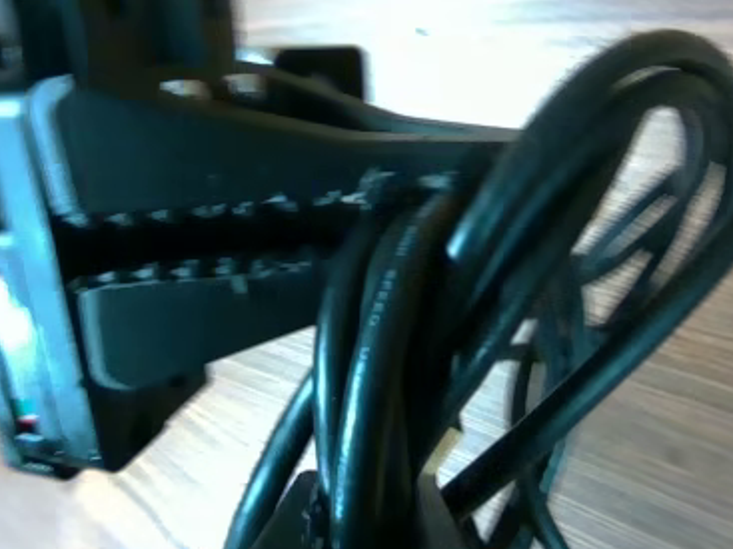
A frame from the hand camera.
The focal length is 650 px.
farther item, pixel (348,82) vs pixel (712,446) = Pixel (712,446)
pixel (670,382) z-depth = 289 mm
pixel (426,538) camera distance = 71 mm
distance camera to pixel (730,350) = 276 mm
